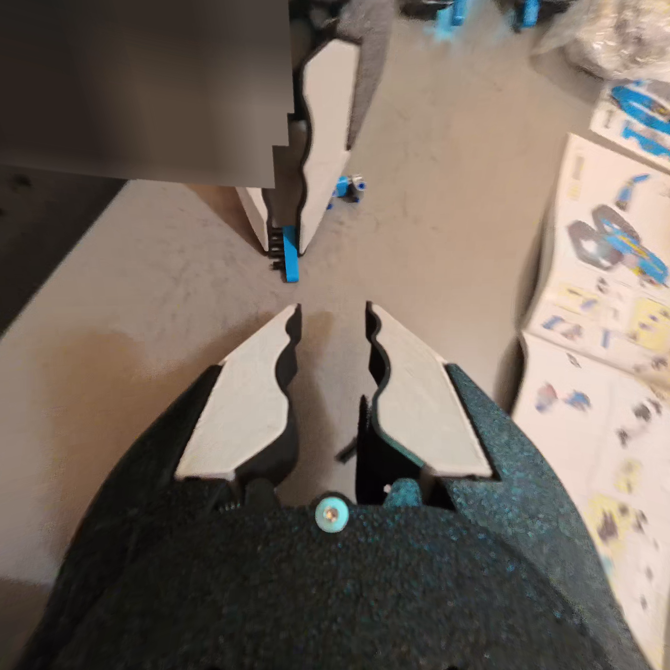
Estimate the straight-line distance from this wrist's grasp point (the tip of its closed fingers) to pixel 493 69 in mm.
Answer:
269

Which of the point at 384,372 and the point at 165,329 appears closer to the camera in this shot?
the point at 384,372

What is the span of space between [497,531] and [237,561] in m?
0.05

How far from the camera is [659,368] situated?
0.19 meters

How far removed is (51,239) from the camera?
0.533 ft

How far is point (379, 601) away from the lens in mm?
42

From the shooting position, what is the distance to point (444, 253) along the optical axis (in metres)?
0.20

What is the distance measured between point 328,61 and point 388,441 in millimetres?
166

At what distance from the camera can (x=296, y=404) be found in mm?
173

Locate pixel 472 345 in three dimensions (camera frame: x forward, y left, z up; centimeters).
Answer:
(19.3, -9.4, -0.7)

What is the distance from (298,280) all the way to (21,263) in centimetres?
15.3

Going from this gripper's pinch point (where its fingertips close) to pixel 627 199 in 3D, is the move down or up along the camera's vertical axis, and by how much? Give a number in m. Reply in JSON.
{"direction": "up", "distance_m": 0.094}

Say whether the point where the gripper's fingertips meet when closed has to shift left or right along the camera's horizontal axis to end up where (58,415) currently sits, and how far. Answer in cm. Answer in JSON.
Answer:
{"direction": "left", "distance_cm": 15.3}

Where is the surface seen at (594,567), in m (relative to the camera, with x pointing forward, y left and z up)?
(0.048, -0.044, -0.040)

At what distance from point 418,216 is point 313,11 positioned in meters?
0.12

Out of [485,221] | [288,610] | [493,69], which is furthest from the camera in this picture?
[493,69]

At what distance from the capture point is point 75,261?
0.17m

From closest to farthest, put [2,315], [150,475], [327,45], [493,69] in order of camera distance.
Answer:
[150,475] < [327,45] < [2,315] < [493,69]

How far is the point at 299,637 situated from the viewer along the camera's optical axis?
0.127 ft

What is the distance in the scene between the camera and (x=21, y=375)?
157 millimetres

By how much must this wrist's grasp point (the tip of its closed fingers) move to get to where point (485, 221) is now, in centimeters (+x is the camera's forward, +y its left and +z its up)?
(6.0, -11.4, 7.1)

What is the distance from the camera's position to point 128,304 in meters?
0.17

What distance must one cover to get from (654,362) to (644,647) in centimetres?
17.1

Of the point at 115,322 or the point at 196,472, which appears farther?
the point at 115,322

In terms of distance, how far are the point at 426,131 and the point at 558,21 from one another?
0.534 feet

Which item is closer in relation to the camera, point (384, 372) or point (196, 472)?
point (196, 472)

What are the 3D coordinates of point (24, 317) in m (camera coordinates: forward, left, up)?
(0.163, 0.180, 0.010)
